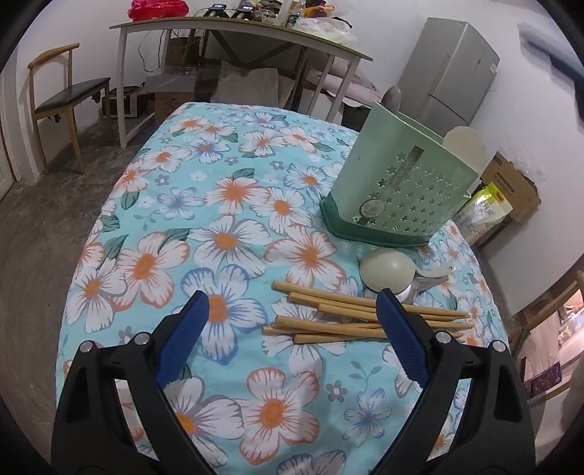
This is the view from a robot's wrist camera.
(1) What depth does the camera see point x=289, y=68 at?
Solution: 4.8ft
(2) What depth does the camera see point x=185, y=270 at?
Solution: 0.5ft
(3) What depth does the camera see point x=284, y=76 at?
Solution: 4.4ft
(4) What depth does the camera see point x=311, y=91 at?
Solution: 5.0ft
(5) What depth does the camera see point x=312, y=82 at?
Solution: 4.9ft
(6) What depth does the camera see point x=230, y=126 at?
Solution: 1.1ft
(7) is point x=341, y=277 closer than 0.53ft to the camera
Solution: no
